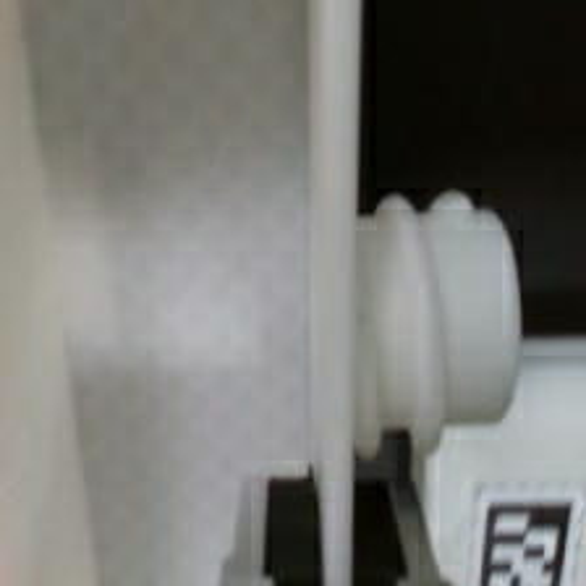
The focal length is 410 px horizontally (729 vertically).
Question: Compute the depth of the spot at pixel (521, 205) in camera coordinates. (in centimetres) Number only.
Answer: 9.5

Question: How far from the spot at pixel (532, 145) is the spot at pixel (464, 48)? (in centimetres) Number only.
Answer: 2.0

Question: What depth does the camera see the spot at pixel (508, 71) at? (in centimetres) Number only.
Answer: 9.0

